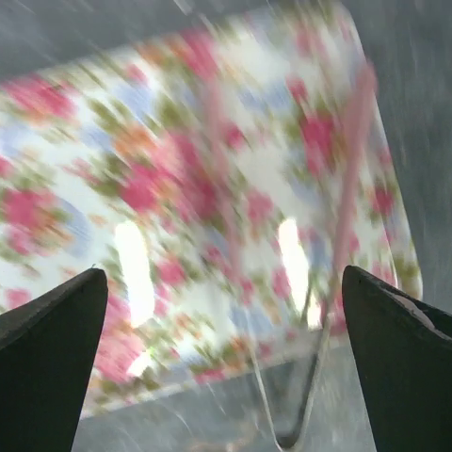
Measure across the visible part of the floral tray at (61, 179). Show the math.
True size ≈ 22.8 cm
Opposite edges: (115, 51), (207, 380)
Size in pixels = sqrt((207 - 115)^2 + (380 - 51)^2) = 342 px
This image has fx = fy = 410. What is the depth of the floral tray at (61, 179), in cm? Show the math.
Distance = focal length * true size / size in pixels = 410 * 22.8 / 342 = 27.3 cm
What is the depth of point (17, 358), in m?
0.087
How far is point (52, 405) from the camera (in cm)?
10.4
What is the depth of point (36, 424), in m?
0.095
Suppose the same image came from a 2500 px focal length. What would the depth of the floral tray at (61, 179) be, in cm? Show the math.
Distance = focal length * true size / size in pixels = 2500 * 22.8 / 342 = 166.7 cm
